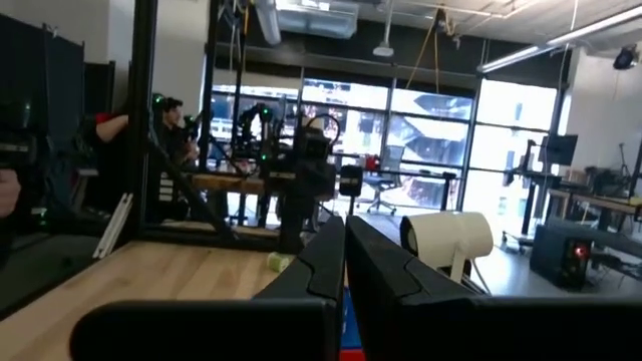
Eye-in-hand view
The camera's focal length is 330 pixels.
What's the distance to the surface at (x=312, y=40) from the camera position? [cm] approx. 421.2 cm
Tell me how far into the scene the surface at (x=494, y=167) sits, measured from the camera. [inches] approx. 167.1 in
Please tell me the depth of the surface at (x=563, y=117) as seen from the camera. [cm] approx. 399.4 cm
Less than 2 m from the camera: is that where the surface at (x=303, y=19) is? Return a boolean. false
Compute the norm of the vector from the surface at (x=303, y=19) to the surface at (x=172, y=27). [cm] approx. 154.2 cm
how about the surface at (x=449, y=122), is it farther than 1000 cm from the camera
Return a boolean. false
